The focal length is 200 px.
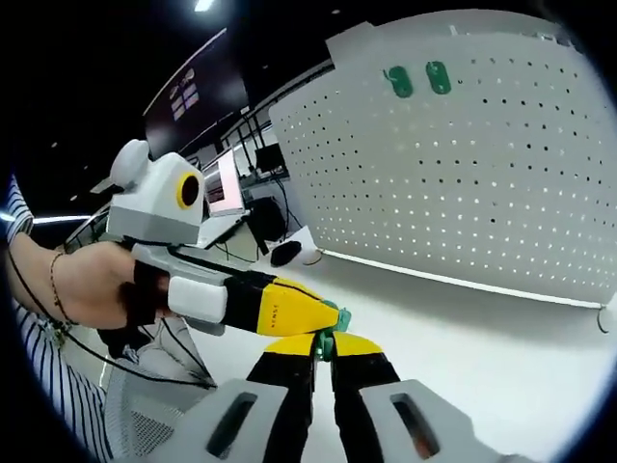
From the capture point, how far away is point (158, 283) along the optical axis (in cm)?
8.7

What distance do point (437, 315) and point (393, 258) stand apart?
14.1cm

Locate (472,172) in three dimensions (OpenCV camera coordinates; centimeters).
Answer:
(19.0, -8.1, 19.3)

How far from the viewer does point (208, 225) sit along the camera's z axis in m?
0.765

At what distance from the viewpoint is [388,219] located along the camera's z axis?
328 mm

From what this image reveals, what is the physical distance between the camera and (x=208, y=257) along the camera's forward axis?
135mm

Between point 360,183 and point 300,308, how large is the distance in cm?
26.9

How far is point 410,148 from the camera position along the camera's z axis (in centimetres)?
23.8

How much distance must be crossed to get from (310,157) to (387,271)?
268mm

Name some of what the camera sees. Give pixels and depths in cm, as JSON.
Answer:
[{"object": "large wall screen", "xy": [189, 95], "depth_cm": 45.8}, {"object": "lit desk monitor", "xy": [225, 188], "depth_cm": 71.0}]

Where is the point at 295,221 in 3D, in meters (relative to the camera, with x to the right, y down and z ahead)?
(-0.340, -0.212, 2.742)

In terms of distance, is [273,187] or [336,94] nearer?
[336,94]

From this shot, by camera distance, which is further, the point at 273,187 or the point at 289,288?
the point at 273,187

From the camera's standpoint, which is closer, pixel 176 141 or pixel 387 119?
pixel 387 119

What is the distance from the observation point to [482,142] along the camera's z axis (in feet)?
0.537

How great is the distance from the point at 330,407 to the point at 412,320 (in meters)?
0.172

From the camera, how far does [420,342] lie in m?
0.229

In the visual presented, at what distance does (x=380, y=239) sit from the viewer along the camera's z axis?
0.366m
